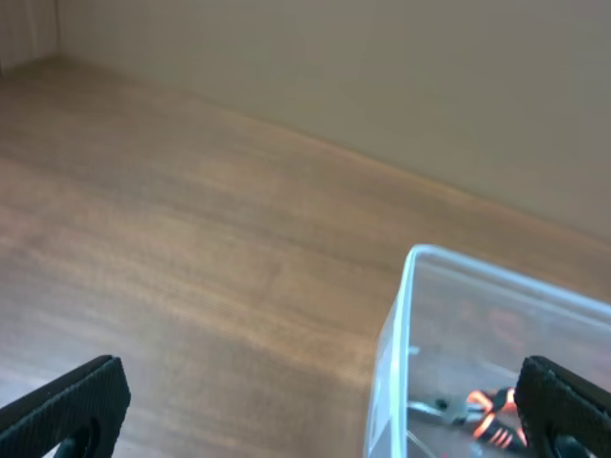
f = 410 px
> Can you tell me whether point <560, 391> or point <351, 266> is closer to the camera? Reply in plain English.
The nearer one is point <560, 391>.
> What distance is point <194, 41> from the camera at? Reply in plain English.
23.9 in from the camera.
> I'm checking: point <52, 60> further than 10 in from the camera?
yes
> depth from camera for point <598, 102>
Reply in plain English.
19.7 in, roughly.
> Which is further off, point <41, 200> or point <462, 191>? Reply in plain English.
Point <462, 191>, it's more distant.
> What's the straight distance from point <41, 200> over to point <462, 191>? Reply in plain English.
Somewhere around 21.0 in.
